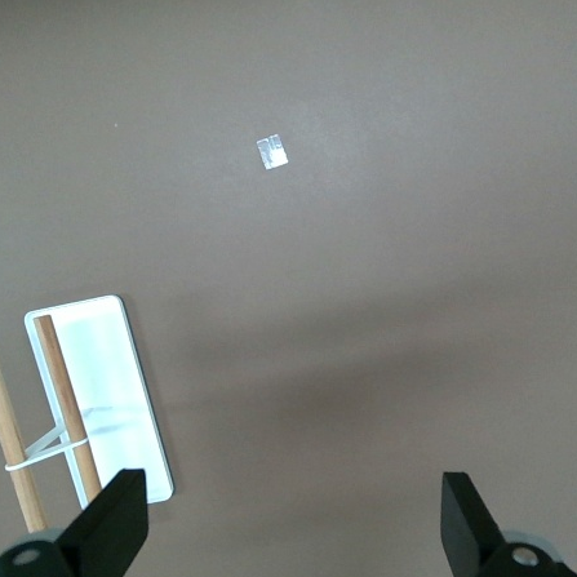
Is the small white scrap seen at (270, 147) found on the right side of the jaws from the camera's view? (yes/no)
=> No
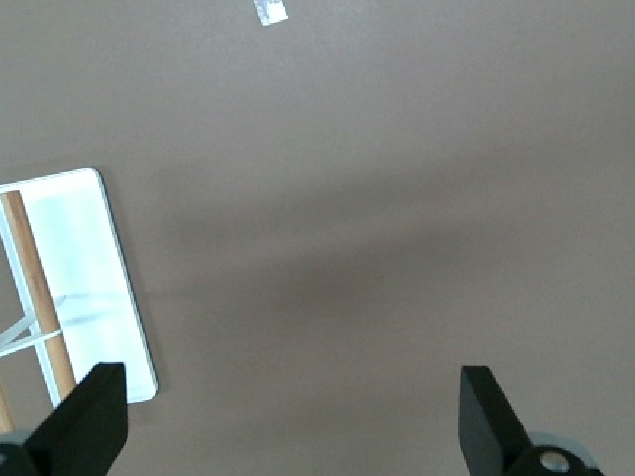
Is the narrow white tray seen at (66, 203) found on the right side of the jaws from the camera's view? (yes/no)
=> No
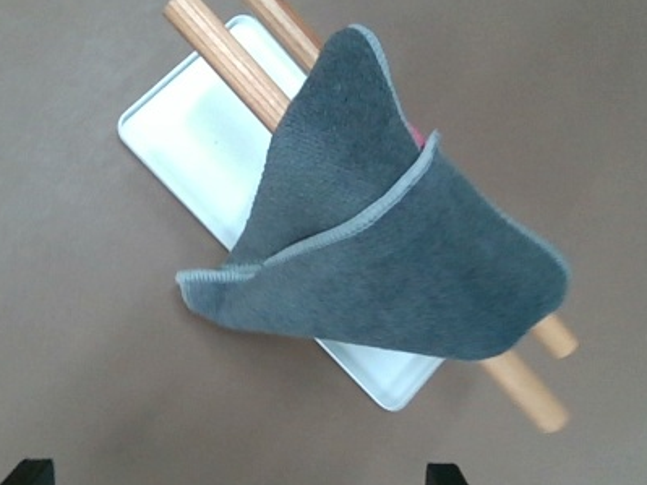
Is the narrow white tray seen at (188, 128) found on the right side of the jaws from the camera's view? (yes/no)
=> No
